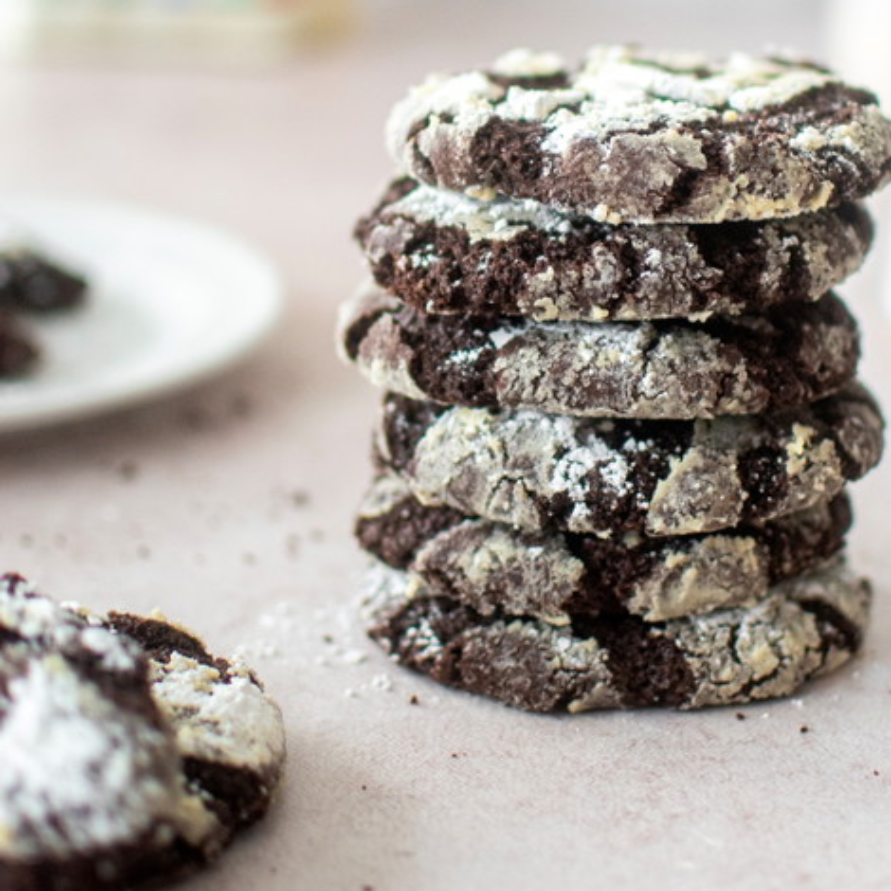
Input: Between the stack of chocolate crinkle cookie @ (x=618, y=378) and the chocolate crinkle cookie @ (x=649, y=137), what's the distance? Say it as you would aloud.
Output: three centimetres
Input: Please report the distance between the lens and the chocolate crinkle cookie @ (x=649, y=137). Say it as you would aloud.
Output: forty-four centimetres
Input: distance from camera to the stack of chocolate crinkle cookie @ (x=618, y=378)? Say it as you would aloud.
Output: forty-four centimetres
Input: Give me the range from the camera to the point at (x=645, y=287). Say it as you would aloud.
Output: forty-four centimetres
